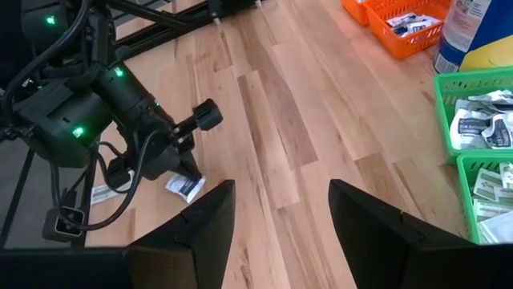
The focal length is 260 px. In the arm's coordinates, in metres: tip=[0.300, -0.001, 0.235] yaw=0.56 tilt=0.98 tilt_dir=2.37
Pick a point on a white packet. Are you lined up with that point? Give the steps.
White packet: at (470, 121)
Spot straight below the gripper: (337, 268)
Error right in the image ≈ 0.177 m
Error up in the image ≈ 0.141 m
Image right, in the arm's axes = (cos(yaw), sin(yaw)) = (cos(0.56), sin(0.56)) = (0.847, 0.531)
Image up, in the arm's axes = (-sin(yaw), cos(yaw)) = (-0.531, 0.847)
Move = error right × image right + error up × image up = 0.177 × (0.847, 0.531) + 0.141 × (-0.531, 0.847) = (0.075, 0.213) m
New position = tip + move = (0.300, -0.001) + (0.075, 0.213) = (0.375, 0.212) m
Length of the move = √(0.075² + 0.213²) = 0.226 m
Lined up (within 0.02 m)? 0.226 ≥ 0.02, so no
